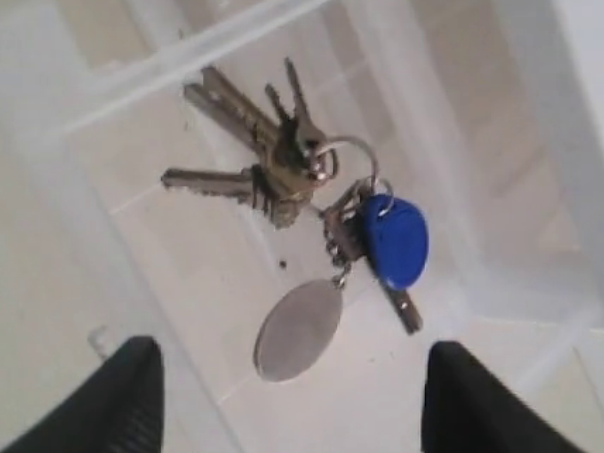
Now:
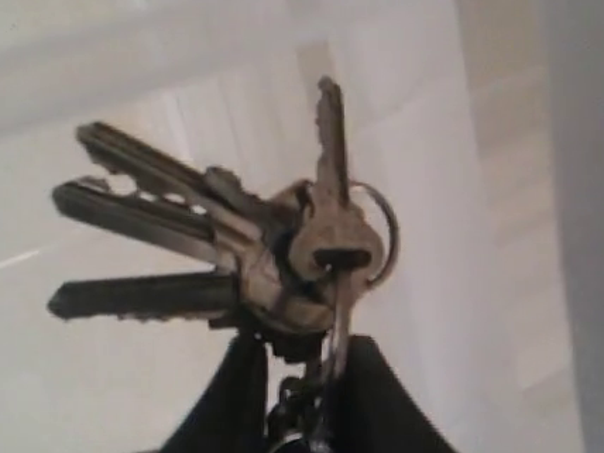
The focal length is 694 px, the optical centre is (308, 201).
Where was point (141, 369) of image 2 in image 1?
[224, 322]
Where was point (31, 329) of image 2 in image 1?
[149, 305]
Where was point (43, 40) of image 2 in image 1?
[115, 105]
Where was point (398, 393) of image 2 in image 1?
on the gripper
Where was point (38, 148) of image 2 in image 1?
[127, 178]
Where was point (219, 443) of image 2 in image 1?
on the gripper
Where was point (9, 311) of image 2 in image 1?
[132, 294]
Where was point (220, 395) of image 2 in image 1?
on the gripper
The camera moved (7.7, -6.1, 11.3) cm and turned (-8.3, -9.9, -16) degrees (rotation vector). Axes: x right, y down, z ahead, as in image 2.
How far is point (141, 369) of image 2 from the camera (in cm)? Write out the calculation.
Same point in image 1: (224, 322)
Lens distortion: small
Corrected for the turn = (224, 322) rotated by (8.3, 9.9, 16) degrees = (328, 210)
Parallax in x = 328 - 141 = 187 px
Pixels from centre = 328 - 308 = 20 px
Depth = (focal length * move right - pixels from centre * move ahead) / parallax = (694 * 7.7 - 20 * 11.3) / 187 = (5343.8 - 226) / 187 = 5117.8 / 187 = 27.4 cm
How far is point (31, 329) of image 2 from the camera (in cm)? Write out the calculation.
Same point in image 1: (149, 305)
Lens distortion: small
Corrected for the turn = (149, 305) rotated by (8.3, 9.9, 16) degrees = (263, 174)
Parallax in x = 263 - 31 = 232 px
Pixels from centre = 263 - 308 = -45 px
Depth = (focal length * move right - pixels from centre * move ahead) / parallax = (694 * 7.7 - (-45) * 11.3) / 232 = (5343.8 - (-508.5)) / 232 = 5852.3 / 232 = 25.2 cm
